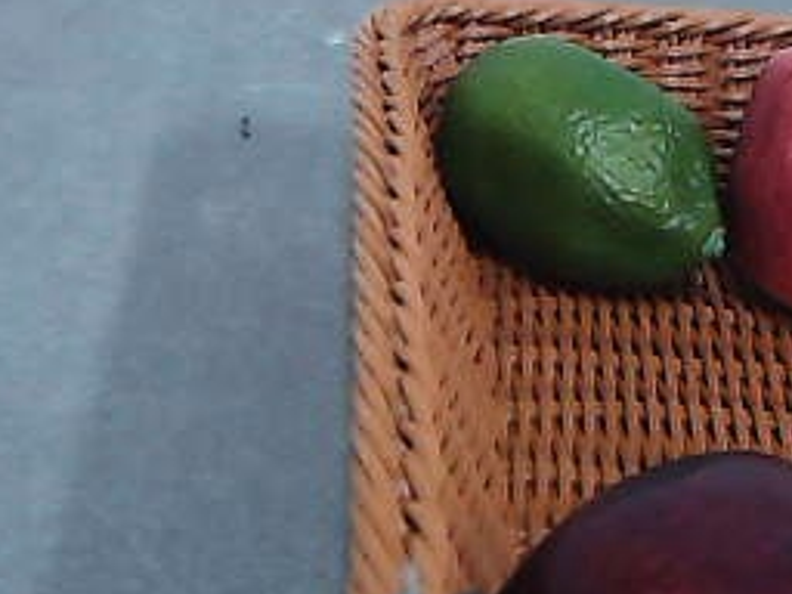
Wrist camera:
**Question:** If only the left half of the picture were kept, would the green lime-like fruit at column 586, row 162 be cropped out?
**Answer:** yes

**Question:** In photo terms, if a rope tied to the green lime-like fruit at column 586, row 162 is pulled rightwards, does the green lime-like fruit at column 586, row 162 move toward the centre or away from the centre?
**Answer:** away from the centre

